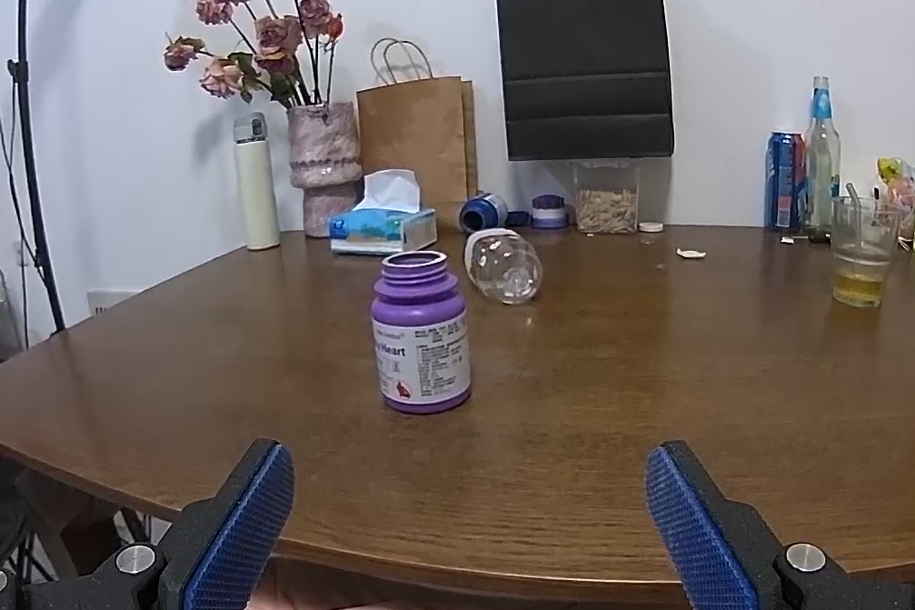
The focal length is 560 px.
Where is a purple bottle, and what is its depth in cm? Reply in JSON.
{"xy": [422, 345], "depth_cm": 35.1}
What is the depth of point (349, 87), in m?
0.988
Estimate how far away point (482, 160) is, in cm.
97.8
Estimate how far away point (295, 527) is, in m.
0.260
